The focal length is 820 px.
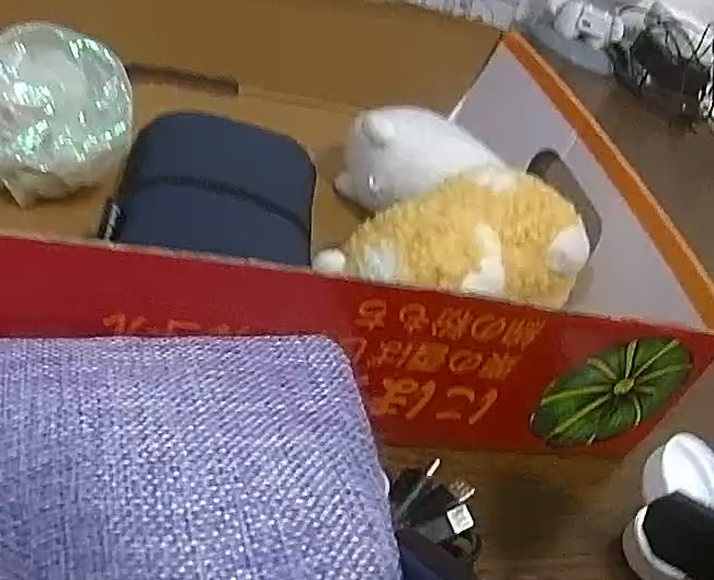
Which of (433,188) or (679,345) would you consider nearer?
(679,345)

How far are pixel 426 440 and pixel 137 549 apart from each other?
0.465 feet

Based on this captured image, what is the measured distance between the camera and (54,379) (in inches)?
6.39

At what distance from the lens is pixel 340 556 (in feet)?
0.477

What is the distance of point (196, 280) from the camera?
0.634 ft

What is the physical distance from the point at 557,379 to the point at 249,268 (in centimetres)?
11.4

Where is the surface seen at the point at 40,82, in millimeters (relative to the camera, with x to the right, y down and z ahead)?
(-105, -72, 258)

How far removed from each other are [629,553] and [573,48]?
536 mm

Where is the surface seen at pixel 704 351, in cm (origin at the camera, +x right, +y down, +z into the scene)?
(12.2, 1.9, 26.6)

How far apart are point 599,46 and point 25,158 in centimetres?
58.9

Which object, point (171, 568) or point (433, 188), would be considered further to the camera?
point (433, 188)

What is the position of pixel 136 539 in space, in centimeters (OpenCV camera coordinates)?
(-3.9, 4.5, 13.8)

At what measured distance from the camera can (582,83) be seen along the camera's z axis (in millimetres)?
654

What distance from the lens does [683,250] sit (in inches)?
11.61

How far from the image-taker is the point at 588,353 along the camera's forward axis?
25.0 centimetres

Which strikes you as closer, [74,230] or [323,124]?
[74,230]

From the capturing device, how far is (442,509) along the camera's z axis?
229 millimetres

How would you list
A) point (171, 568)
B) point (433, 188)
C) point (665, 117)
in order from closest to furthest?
point (171, 568) < point (433, 188) < point (665, 117)

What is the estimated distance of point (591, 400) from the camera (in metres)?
0.269

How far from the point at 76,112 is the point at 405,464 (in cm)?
16.1

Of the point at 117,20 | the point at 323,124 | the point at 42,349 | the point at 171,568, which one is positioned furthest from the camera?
the point at 323,124

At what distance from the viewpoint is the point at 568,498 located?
0.280 metres

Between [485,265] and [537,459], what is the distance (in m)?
0.074
